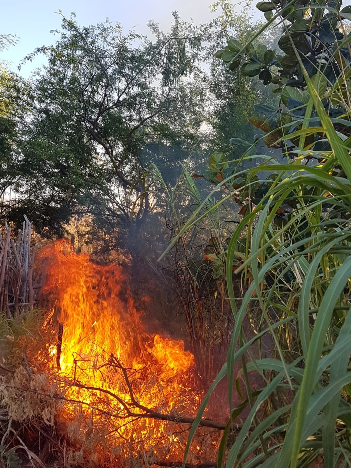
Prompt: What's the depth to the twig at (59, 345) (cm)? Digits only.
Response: 386

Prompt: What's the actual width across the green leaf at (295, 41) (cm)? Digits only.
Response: 13

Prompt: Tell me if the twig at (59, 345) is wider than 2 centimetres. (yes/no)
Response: yes

